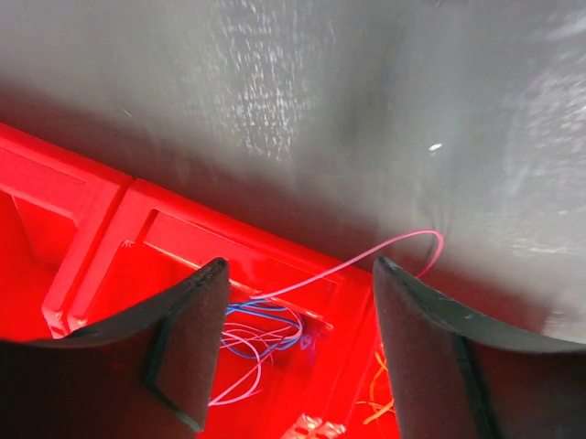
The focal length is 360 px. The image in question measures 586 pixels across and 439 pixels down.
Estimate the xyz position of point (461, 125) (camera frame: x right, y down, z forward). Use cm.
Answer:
(6.3, -3.6, 13.6)

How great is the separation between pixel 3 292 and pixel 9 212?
65 mm

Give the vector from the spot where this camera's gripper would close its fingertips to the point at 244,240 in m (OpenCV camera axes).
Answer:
(-0.025, -0.010, 0.011)

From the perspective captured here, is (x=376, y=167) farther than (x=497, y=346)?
Yes

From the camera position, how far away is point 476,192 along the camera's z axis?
0.152m

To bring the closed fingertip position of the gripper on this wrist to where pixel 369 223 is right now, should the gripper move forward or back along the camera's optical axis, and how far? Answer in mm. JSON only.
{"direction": "forward", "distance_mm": 29}

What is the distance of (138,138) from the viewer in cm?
18.4

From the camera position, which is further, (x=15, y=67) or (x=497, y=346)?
(x=15, y=67)

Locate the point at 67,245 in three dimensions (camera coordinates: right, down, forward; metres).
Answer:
(-0.172, 0.019, 0.265)

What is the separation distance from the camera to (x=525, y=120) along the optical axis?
0.128 metres

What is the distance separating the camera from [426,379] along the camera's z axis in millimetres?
85

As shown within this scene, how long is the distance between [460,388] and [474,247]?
0.118 metres

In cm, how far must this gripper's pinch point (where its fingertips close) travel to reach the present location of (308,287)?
1.6

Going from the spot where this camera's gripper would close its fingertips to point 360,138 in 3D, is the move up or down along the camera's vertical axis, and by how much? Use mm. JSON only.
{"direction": "up", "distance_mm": 54}

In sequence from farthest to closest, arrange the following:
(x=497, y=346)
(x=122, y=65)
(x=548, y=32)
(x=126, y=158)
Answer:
1. (x=126, y=158)
2. (x=122, y=65)
3. (x=548, y=32)
4. (x=497, y=346)

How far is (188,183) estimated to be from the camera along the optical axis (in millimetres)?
194

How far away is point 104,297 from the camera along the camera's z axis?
6.37 inches

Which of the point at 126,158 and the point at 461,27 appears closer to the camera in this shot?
the point at 461,27

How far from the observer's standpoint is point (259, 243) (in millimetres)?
160

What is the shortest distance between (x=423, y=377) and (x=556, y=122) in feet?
0.339

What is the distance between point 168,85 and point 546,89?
14.9cm

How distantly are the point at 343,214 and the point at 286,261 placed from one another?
0.040 m

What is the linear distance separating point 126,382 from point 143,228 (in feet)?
0.350

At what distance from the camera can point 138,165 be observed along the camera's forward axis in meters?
0.197

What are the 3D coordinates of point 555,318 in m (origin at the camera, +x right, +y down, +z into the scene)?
(0.134, 0.052, 0.184)

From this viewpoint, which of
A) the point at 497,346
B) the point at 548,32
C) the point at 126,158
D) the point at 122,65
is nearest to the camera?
the point at 497,346

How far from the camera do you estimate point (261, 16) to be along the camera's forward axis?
0.430 feet
